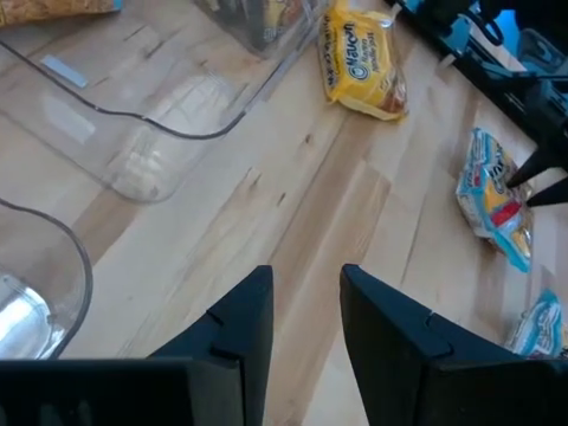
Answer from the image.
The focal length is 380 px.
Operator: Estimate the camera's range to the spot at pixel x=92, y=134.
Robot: 26.9 centimetres.
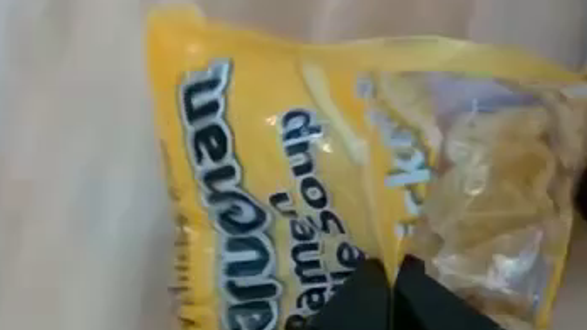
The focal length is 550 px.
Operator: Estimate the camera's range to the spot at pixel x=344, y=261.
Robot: 10.8 centimetres.
